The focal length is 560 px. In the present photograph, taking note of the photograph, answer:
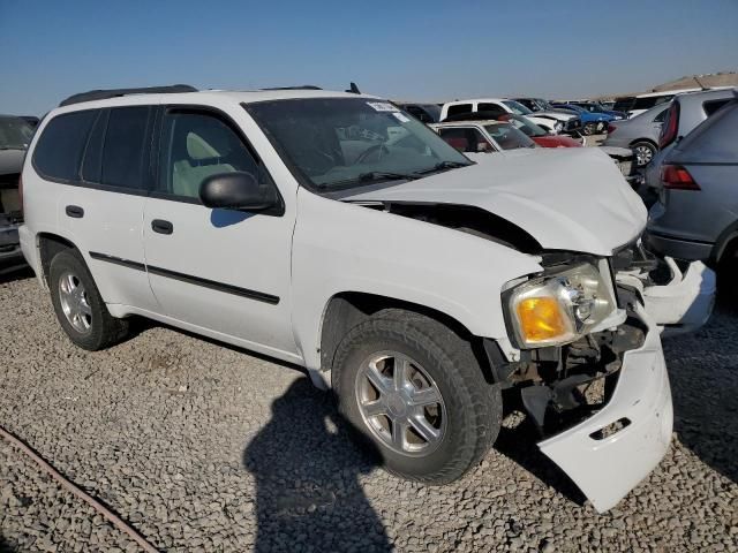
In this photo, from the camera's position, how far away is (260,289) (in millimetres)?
2928

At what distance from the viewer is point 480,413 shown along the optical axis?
2.35m

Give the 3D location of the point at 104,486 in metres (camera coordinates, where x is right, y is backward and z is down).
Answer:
(-1.30, -2.77, 1.03)

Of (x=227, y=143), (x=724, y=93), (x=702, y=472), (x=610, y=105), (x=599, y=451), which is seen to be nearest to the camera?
(x=599, y=451)

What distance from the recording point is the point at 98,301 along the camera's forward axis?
13.4 feet

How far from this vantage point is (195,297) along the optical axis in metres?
3.30

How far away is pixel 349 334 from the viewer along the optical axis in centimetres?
266

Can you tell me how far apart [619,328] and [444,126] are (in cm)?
774

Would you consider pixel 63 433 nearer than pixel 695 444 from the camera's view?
No

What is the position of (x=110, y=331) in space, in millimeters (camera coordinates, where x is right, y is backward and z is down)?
(-1944, -4242, 411)

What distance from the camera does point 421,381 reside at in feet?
8.42

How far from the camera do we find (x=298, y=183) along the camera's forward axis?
9.20 feet

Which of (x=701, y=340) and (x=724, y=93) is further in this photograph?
(x=724, y=93)

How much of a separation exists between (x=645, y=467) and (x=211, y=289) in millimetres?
2292

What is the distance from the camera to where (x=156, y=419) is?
133 inches

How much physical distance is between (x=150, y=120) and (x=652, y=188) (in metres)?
4.25

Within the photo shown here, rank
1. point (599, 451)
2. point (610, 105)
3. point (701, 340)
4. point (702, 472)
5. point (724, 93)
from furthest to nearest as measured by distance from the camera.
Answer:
point (610, 105), point (724, 93), point (701, 340), point (702, 472), point (599, 451)

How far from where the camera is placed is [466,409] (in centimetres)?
235

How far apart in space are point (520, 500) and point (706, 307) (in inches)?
63.2

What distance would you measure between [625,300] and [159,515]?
242cm

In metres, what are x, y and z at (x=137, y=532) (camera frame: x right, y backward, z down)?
(-1.00, -2.44, 1.11)

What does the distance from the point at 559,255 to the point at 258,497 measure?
1.76 metres

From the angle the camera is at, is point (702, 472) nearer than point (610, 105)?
Yes
